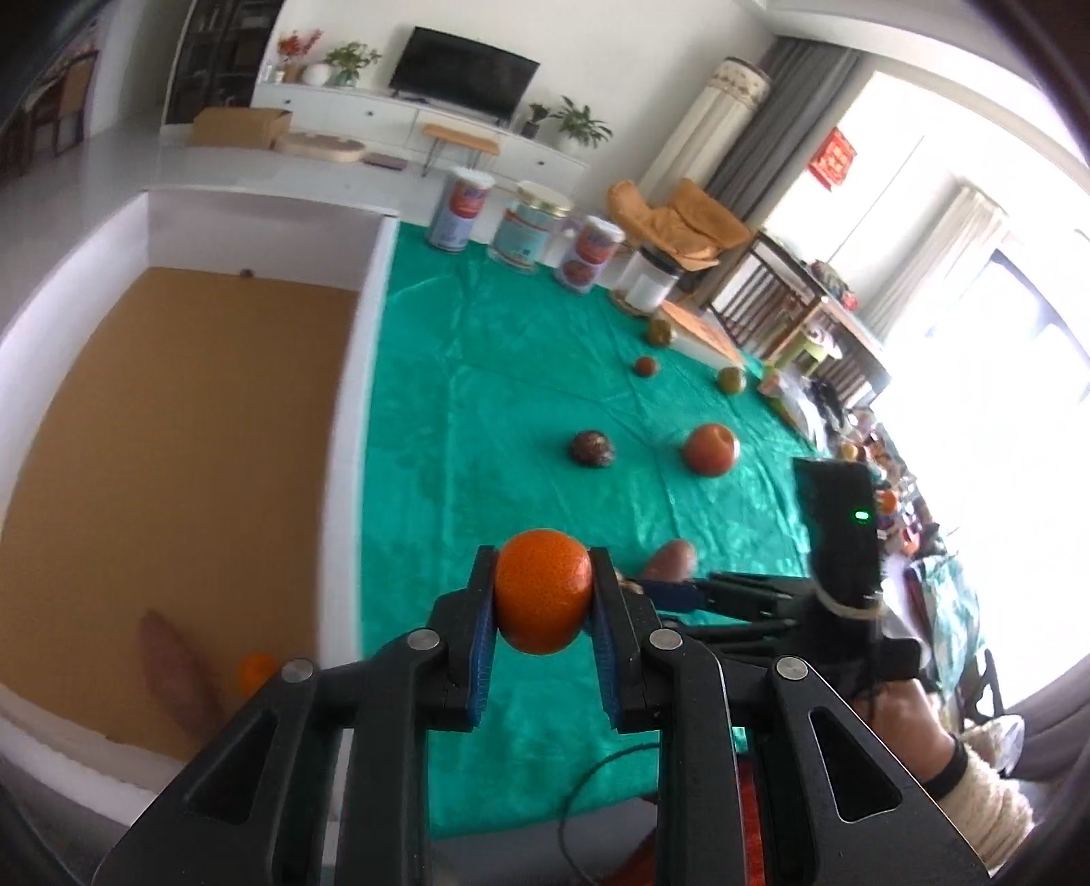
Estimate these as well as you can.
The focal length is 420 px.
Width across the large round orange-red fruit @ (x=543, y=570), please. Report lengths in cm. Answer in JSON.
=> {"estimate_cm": 2.4}
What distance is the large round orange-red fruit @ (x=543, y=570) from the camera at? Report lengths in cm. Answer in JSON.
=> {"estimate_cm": 9.8}
